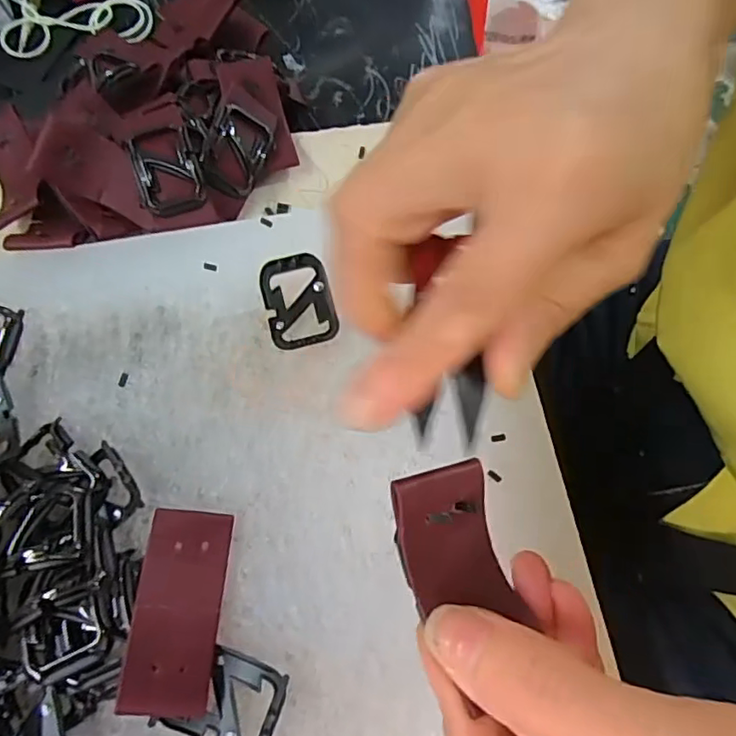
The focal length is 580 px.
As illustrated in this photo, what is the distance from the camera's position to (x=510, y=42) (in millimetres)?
926

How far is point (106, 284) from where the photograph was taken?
0.25m

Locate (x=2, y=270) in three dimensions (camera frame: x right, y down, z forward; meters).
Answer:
(-0.154, -0.041, 0.250)

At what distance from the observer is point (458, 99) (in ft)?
0.45

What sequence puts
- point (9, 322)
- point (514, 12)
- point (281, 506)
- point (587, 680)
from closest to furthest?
point (587, 680)
point (281, 506)
point (9, 322)
point (514, 12)

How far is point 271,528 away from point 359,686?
0.06 meters

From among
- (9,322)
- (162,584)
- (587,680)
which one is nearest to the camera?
(587,680)

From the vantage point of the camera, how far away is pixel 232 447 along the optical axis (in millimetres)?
224

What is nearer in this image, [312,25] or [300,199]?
[300,199]

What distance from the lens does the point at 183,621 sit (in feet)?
0.64

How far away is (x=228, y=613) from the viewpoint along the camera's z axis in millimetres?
204

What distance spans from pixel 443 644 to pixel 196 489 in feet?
0.38

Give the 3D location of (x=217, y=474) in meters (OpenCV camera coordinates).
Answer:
(-0.057, 0.040, 0.221)

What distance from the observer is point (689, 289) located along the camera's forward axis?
25.9 cm

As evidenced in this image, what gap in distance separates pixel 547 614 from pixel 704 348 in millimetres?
160

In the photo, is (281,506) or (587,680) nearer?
(587,680)

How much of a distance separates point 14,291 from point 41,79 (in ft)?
0.55

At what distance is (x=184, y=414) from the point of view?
8.98 inches

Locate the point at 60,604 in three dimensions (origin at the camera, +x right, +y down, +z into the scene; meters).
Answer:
(-0.098, 0.076, 0.190)

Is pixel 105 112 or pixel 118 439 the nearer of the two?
pixel 118 439

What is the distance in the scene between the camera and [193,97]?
29.7 cm

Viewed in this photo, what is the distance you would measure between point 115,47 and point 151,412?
23.8 centimetres

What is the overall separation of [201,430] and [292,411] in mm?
35
